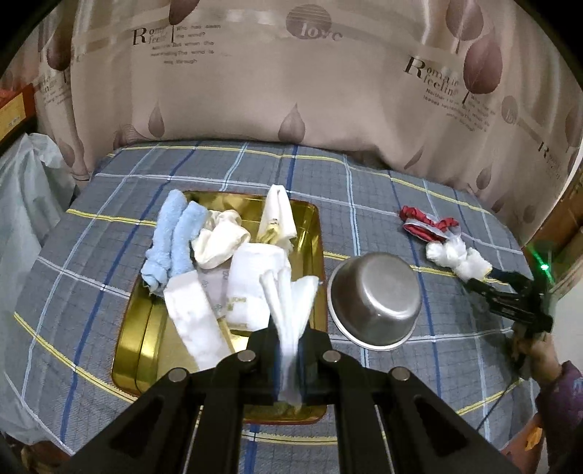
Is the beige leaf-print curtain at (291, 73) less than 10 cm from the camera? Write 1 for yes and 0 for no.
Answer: 0
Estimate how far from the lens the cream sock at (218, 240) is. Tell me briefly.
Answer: About 21.7 cm.
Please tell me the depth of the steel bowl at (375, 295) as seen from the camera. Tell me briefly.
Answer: 21.3 cm or so.
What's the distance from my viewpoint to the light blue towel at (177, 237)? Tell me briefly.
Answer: Estimated at 20.0 cm.
